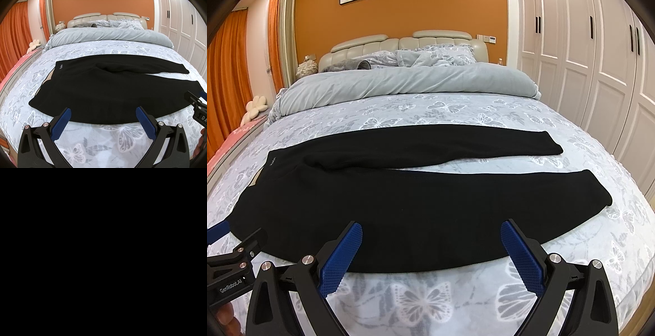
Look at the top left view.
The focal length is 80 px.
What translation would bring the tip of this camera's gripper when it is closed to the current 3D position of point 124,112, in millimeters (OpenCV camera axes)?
(57, 41, 69)

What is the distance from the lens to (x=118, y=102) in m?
0.222

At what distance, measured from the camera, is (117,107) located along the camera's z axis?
210 millimetres

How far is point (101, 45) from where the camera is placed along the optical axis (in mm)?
661

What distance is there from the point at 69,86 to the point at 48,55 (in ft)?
2.225

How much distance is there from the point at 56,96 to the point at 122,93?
226 mm

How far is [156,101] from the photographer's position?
0.208m

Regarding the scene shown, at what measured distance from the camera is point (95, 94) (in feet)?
0.802

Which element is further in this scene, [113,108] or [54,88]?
[54,88]

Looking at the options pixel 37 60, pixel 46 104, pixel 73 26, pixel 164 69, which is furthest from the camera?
pixel 73 26

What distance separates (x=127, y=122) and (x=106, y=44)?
2.175ft

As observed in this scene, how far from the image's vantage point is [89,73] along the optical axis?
303mm

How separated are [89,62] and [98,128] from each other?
29.8cm

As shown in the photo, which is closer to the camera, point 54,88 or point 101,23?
point 54,88

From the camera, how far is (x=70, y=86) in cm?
27.5

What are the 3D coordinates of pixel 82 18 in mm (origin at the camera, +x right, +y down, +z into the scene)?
(-455, -1490, 1301)

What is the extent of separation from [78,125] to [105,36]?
88.0 cm

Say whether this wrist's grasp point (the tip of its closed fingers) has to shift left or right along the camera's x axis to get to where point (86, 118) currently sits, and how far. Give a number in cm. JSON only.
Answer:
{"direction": "left", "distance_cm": 4.2}

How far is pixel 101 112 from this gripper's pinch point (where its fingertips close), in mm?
85

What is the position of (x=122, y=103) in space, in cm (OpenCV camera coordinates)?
(5.6, 5.6, 21.7)

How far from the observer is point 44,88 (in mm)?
275

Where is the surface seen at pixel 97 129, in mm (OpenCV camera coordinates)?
(-14, 115, 180)

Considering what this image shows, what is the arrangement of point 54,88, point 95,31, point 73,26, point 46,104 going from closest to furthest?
point 46,104 → point 54,88 → point 95,31 → point 73,26

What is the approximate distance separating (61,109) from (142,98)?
0.820ft

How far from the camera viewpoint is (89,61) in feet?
1.287

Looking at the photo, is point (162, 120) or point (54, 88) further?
point (54, 88)

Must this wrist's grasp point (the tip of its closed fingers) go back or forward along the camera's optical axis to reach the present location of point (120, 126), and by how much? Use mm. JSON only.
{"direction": "forward", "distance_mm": 50}
